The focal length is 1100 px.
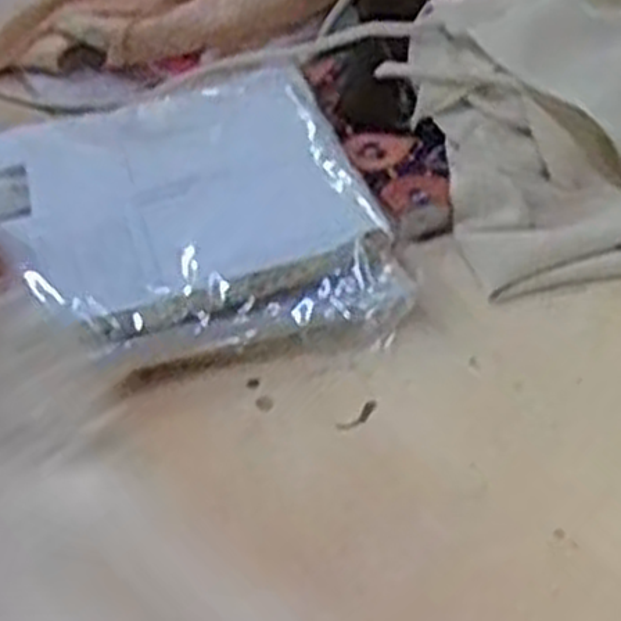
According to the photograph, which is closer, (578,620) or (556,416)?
(578,620)

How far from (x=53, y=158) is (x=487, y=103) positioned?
0.247 metres

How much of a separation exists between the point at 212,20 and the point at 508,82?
0.847 ft

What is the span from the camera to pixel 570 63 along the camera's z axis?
1.997ft

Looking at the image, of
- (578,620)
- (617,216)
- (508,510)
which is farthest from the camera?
(617,216)

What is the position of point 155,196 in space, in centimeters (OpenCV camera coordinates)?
(-8.1, -6.0, 58.1)

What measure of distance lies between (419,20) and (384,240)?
0.519 ft

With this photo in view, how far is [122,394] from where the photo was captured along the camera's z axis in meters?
0.532

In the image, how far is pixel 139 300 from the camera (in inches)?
21.31

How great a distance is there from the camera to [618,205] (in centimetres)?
59.7

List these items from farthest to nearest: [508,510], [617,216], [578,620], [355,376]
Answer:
[617,216]
[355,376]
[508,510]
[578,620]

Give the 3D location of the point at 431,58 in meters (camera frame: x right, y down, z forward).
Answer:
(0.071, -0.147, 0.638)

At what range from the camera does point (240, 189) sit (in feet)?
1.919

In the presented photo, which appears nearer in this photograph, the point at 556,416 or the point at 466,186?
the point at 556,416

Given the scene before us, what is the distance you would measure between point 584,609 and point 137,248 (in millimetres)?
278

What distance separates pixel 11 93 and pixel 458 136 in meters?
0.357

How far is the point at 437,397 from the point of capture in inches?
20.67

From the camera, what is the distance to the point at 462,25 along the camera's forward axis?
0.628 m

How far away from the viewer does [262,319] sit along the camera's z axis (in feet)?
1.798

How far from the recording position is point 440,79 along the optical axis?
0.635 metres

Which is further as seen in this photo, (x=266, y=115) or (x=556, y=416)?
(x=266, y=115)

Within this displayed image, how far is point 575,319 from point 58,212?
0.906 feet

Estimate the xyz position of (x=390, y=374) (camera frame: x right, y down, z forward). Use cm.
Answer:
(3.9, 3.1, 53.8)
